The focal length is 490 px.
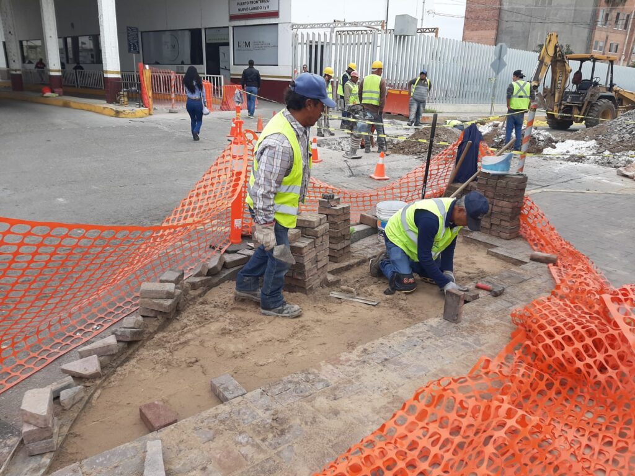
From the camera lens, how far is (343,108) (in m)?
16.0

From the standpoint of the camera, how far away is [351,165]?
10.4 metres

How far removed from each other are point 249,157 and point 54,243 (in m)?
2.42

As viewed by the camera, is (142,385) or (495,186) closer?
(142,385)

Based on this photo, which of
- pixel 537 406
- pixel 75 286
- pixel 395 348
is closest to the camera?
pixel 537 406

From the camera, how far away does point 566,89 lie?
1775 cm

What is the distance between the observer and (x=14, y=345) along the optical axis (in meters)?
3.65

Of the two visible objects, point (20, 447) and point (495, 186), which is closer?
point (20, 447)

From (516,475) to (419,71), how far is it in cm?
2002

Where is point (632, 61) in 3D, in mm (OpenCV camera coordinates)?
(29889, -16814, 46094)

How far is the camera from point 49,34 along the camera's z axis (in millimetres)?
18469

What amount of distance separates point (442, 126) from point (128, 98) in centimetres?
1221

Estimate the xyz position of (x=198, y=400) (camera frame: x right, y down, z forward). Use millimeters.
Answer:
(-777, 1064, 3174)

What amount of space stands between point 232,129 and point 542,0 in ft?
137

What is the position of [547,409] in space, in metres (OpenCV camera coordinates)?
(1.37, 1.02, 2.89)

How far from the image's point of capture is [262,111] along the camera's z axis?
1881 centimetres

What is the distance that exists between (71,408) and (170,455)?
96cm

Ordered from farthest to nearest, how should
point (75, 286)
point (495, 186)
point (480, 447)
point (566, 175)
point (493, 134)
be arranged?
point (493, 134)
point (566, 175)
point (495, 186)
point (75, 286)
point (480, 447)

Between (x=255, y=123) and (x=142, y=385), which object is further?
(x=255, y=123)

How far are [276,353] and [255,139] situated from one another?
305 cm

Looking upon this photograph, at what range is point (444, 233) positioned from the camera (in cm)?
453

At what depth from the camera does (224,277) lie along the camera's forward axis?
4.76 metres

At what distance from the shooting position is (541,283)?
4.77 meters
